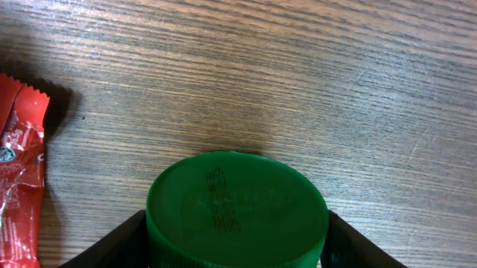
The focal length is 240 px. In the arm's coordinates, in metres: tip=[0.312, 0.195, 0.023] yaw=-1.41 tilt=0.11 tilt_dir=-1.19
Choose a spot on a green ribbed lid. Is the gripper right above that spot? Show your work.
Green ribbed lid: at (237, 211)
Going straight down, the gripper lands at: (228, 173)
Error right in the image ≈ 0.000 m
Error up in the image ≈ 0.011 m (as if seen from straight overhead; perspective puts the point's pixel below the landing spot)
Image right, in the arm's axes = (cos(yaw), sin(yaw)) = (cos(-1.41), sin(-1.41)) = (0.160, -0.987)
Image up, in the arm's axes = (-sin(yaw), cos(yaw)) = (0.987, 0.160)
Move = error right × image right + error up × image up = 0.000 × (0.160, -0.987) + 0.011 × (0.987, 0.160) = (0.011, 0.002) m
New position = tip + move = (0.312, 0.195) + (0.011, 0.002) = (0.323, 0.197) m
Length of the move = √(0.011² + 0.002²) = 0.011 m
Lined up (within 0.02 m)? 0.011 < 0.02, so yes
